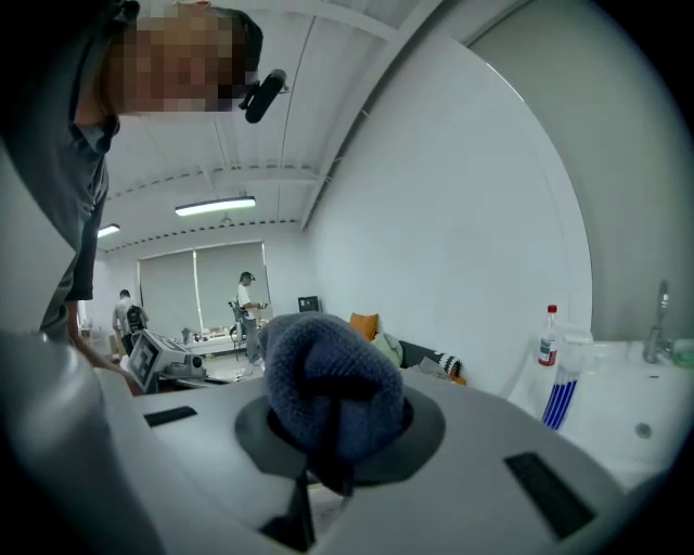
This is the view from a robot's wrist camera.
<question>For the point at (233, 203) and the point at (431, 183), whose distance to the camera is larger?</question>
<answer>point at (233, 203)</answer>
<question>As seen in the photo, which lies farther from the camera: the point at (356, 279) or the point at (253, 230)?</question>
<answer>point at (253, 230)</answer>
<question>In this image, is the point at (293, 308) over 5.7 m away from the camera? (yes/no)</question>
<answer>no</answer>
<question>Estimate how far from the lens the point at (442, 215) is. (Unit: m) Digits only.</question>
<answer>0.80</answer>
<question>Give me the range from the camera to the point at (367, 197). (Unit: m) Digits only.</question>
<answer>1.42</answer>
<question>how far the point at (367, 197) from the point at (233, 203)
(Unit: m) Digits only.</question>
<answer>1.76</answer>
